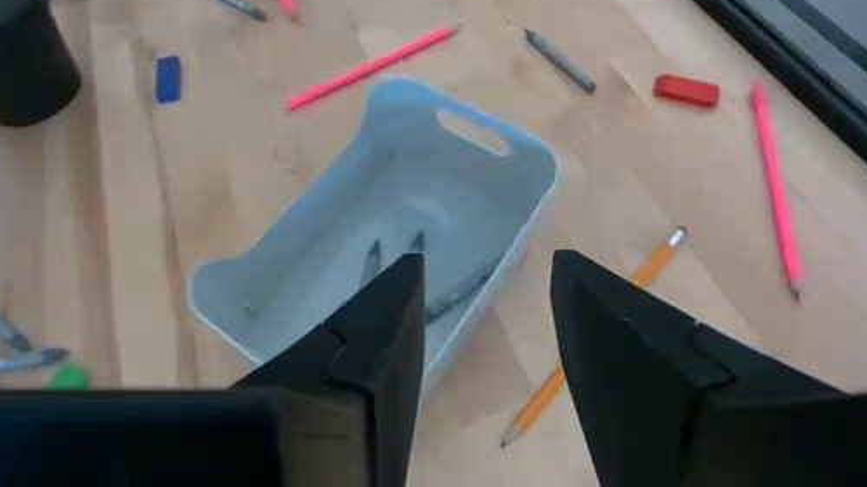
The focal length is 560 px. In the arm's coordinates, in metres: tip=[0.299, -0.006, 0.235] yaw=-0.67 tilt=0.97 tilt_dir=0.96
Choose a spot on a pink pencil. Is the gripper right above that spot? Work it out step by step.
Pink pencil: pixel (779, 200)
Going straight down, the gripper lands at: (490, 460)
Offset right in the image ≈ 0.210 m
Offset up in the image ≈ 0.163 m
Image right, in the arm's axes = (cos(yaw), sin(yaw)) = (cos(-0.67), sin(-0.67)) = (0.784, -0.621)
Image up, in the arm's axes = (-sin(yaw), cos(yaw)) = (0.621, 0.784)
Move = offset right · image right + offset up · image up = 0.210 · (0.784, -0.621) + 0.163 · (0.621, 0.784) = (0.266, -0.003) m
Target = tip + move = (0.299, -0.006) + (0.266, -0.003) = (0.565, -0.009) m
Distance to move = √(0.266² + (-0.003)²) = 0.266 m
Lined up (within 0.02 m)? 0.266 ≥ 0.02, so no
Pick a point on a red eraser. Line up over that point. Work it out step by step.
Red eraser: pixel (682, 89)
Going straight down, the gripper lands at: (490, 460)
Offset right in the image ≈ 0.168 m
Offset up in the image ≈ 0.268 m
Image right, in the arm's axes = (cos(yaw), sin(yaw)) = (cos(-0.67), sin(-0.67)) = (0.784, -0.621)
Image up, in the arm's axes = (-sin(yaw), cos(yaw)) = (0.621, 0.784)
Move = offset right · image right + offset up · image up = 0.168 · (0.784, -0.621) + 0.268 · (0.621, 0.784) = (0.298, 0.106) m
Target = tip + move = (0.299, -0.006) + (0.298, 0.106) = (0.597, 0.100) m
Distance to move = √(0.298² + 0.106²) = 0.316 m
Lined up before moving (within 0.02 m)? 0.316 ≥ 0.02, so no
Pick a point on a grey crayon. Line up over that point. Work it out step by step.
Grey crayon: pixel (536, 38)
Going straight down, the gripper lands at: (490, 460)
Offset right in the image ≈ 0.058 m
Offset up in the image ≈ 0.336 m
Image right, in the arm's axes = (cos(yaw), sin(yaw)) = (cos(-0.67), sin(-0.67)) = (0.784, -0.621)
Image up, in the arm's axes = (-sin(yaw), cos(yaw)) = (0.621, 0.784)
Move = offset right · image right + offset up · image up = 0.058 · (0.784, -0.621) + 0.336 · (0.621, 0.784) = (0.254, 0.227) m
Target = tip + move = (0.299, -0.006) + (0.254, 0.227) = (0.553, 0.221) m
Distance to move = √(0.254² + 0.227²) = 0.341 m
Lined up before moving (within 0.02 m)? 0.341 ≥ 0.02, so no
